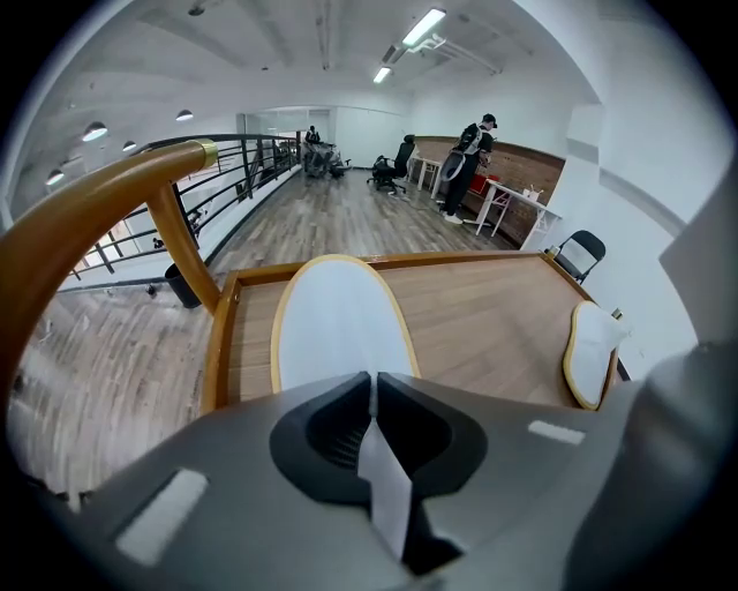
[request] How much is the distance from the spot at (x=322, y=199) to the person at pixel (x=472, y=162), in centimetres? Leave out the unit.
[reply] 219.8
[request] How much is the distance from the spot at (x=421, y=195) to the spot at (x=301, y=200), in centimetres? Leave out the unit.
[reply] 245.0
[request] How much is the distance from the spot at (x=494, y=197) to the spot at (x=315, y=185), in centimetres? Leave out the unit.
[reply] 321.4
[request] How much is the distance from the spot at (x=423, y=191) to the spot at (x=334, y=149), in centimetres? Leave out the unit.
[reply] 239.7
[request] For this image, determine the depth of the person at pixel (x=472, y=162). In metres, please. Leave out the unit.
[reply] 1.780
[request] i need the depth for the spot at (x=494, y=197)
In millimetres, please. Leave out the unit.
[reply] 2018
